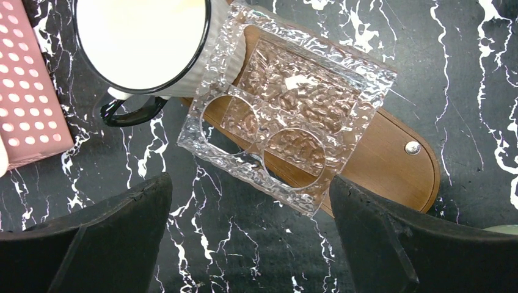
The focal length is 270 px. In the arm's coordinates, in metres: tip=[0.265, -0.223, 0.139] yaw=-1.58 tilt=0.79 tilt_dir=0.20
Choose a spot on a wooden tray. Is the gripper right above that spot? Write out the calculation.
Wooden tray: pixel (398, 175)
Going straight down, the gripper lands at: (255, 174)
Offset right in the image ≈ 0.107 m
Offset up in the image ≈ -0.012 m
Image right, in the arm's axes = (cos(yaw), sin(yaw)) = (cos(-1.58), sin(-1.58)) = (-0.009, -1.000)
Image up, in the arm's axes = (-sin(yaw), cos(yaw)) = (1.000, -0.009)
Move = offset right × image right + offset up × image up = 0.107 × (-0.009, -1.000) + (-0.012) × (1.000, -0.009) = (-0.013, -0.107) m
Goal = tip + move = (0.265, -0.223) + (-0.013, -0.107) = (0.252, -0.330) m
Distance to move = √((-0.013)² + (-0.107)²) = 0.108 m
Lined up (within 0.02 m)? 0.108 ≥ 0.02, so no
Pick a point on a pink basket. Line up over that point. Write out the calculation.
Pink basket: pixel (35, 134)
Going straight down, the gripper lands at: (255, 174)
Offset right in the image ≈ -0.244 m
Offset up in the image ≈ 0.020 m
Image right, in the arm's axes = (cos(yaw), sin(yaw)) = (cos(-1.58), sin(-1.58)) = (-0.009, -1.000)
Image up, in the arm's axes = (-sin(yaw), cos(yaw)) = (1.000, -0.009)
Move = offset right × image right + offset up × image up = -0.244 × (-0.009, -1.000) + 0.020 × (1.000, -0.009) = (0.022, 0.244) m
Goal = tip + move = (0.265, -0.223) + (0.022, 0.244) = (0.287, 0.021) m
Distance to move = √(0.022² + 0.244²) = 0.245 m
Lined up before the move (within 0.02 m)? 0.245 ≥ 0.02, so no
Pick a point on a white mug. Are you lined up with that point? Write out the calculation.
White mug: pixel (146, 39)
Going straight down, the gripper lands at: (255, 174)
Offset right in the image ≈ -0.062 m
Offset up in the image ≈ 0.080 m
Image right, in the arm's axes = (cos(yaw), sin(yaw)) = (cos(-1.58), sin(-1.58)) = (-0.009, -1.000)
Image up, in the arm's axes = (-sin(yaw), cos(yaw)) = (1.000, -0.009)
Move = offset right × image right + offset up × image up = -0.062 × (-0.009, -1.000) + 0.080 × (1.000, -0.009) = (0.081, 0.061) m
Goal = tip + move = (0.265, -0.223) + (0.081, 0.061) = (0.346, -0.162) m
Distance to move = √(0.081² + 0.061²) = 0.101 m
Lined up (within 0.02 m)? 0.101 ≥ 0.02, so no
